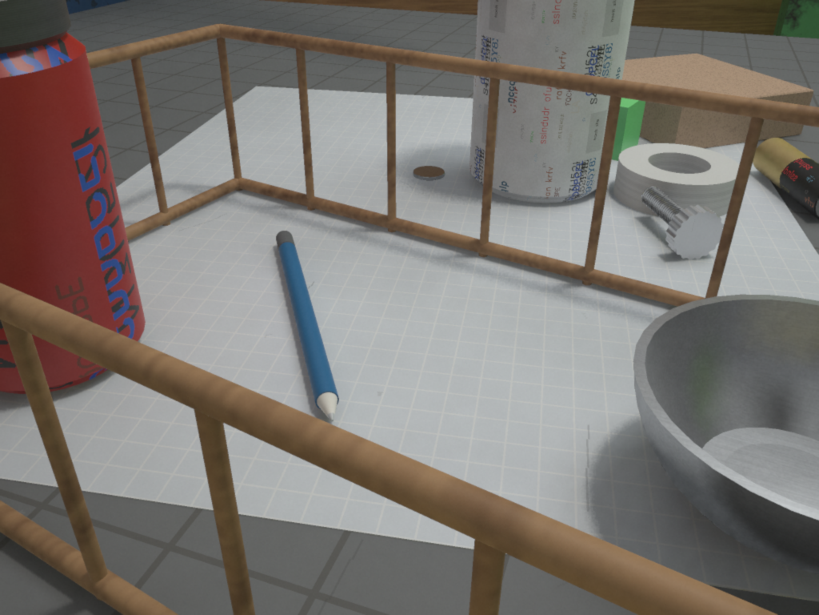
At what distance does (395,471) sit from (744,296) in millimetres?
171

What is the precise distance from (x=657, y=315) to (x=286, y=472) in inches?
6.37

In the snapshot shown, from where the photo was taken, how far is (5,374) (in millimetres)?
232

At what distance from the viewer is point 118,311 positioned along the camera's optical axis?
9.70 inches

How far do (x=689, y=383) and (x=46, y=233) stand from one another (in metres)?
0.20

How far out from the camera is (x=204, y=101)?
1.787ft

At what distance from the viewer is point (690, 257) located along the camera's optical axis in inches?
12.95

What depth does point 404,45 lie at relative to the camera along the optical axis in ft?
2.35

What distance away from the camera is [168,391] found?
4.42 inches

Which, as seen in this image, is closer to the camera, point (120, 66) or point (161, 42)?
point (161, 42)

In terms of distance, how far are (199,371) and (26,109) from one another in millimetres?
130

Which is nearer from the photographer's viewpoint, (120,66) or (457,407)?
(457,407)

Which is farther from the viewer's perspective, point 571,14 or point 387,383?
point 571,14

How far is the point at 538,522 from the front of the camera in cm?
8.7

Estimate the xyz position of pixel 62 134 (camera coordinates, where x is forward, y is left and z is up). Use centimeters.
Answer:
(20.9, 10.1, 5.0)

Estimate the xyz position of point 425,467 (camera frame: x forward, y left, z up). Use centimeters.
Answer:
(9.5, -0.2, -2.1)

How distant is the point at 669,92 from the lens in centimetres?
25.6

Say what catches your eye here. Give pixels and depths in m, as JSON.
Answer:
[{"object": "battery", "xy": [790, 171], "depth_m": 0.383}]
